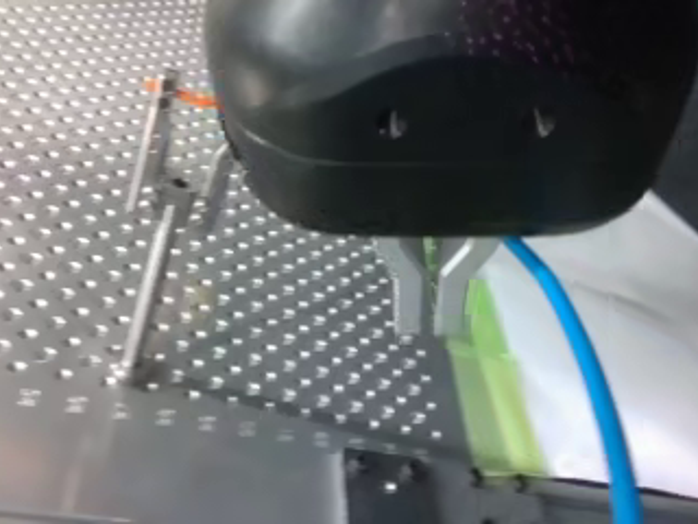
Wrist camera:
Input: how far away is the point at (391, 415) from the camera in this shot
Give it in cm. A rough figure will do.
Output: 38cm.
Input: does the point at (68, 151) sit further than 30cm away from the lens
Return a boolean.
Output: True
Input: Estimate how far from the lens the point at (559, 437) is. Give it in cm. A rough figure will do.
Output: 42cm.
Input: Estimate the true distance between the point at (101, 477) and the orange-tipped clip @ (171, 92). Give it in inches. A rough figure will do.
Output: 7in.
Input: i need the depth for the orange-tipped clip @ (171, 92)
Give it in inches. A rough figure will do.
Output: 9in.
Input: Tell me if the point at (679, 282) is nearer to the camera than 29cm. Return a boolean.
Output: False
